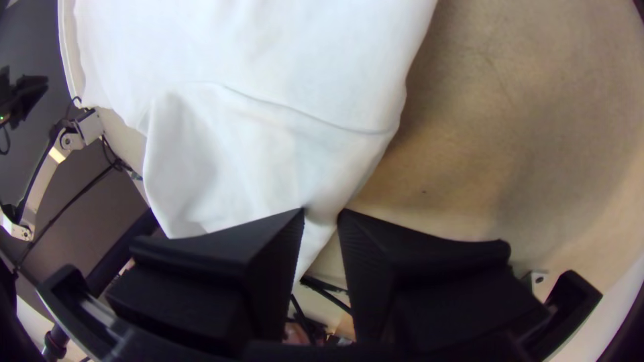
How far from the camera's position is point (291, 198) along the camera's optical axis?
0.125m

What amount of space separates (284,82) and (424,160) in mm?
70

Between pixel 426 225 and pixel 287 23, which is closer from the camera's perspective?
pixel 287 23

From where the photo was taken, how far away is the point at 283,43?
0.089 metres

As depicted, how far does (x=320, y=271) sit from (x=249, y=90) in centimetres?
16.9

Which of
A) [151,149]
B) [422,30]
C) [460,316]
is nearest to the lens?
[460,316]

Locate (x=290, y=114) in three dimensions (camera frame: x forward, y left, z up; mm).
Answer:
(104, 14, 18)

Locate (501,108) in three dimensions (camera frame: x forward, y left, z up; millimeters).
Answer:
(67, -68, 17)

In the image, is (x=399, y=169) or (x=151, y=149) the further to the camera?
(x=151, y=149)

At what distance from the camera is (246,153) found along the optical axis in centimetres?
13.1

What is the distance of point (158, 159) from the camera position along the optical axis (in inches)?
5.52

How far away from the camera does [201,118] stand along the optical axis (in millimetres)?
134

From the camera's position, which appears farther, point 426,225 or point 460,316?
point 426,225

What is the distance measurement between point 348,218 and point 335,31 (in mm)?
70

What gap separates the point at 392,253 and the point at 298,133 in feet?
0.241

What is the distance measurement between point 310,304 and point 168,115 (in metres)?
0.332

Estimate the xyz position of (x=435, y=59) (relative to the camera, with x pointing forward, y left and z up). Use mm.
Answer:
(70, -40, 34)

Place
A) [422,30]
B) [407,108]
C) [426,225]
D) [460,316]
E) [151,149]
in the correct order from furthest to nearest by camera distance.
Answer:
1. [151,149]
2. [426,225]
3. [407,108]
4. [422,30]
5. [460,316]

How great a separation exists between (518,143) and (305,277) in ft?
0.714

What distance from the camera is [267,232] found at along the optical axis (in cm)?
6.4

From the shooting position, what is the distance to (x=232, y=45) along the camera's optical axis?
0.098 m

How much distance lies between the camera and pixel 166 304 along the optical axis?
0.094ft

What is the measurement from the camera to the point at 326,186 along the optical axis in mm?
106
